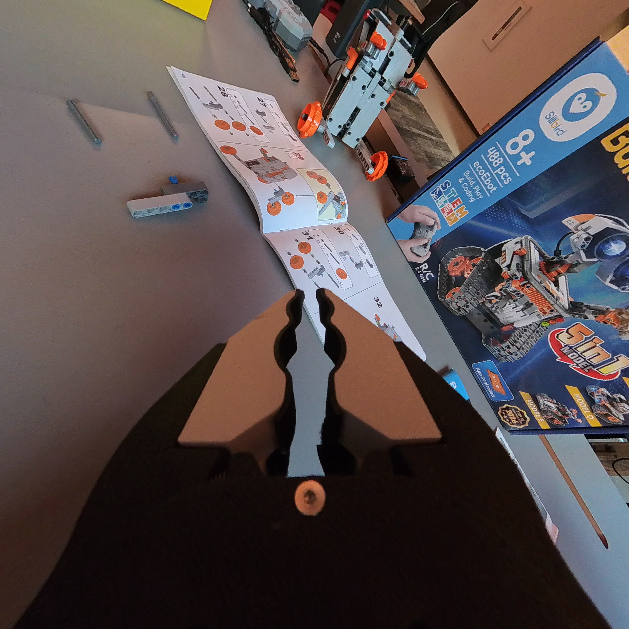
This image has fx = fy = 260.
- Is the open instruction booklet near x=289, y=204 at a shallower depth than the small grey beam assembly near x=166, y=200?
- No
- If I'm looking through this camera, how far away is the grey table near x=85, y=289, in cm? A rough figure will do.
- 14 centimetres.
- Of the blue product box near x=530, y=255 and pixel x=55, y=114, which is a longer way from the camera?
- I'd go with the blue product box near x=530, y=255.
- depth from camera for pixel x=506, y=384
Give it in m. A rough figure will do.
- The camera is 0.32 metres from pixel x=506, y=384.
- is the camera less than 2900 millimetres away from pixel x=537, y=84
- No
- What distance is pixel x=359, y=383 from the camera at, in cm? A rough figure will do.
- I'd estimate 8 centimetres.
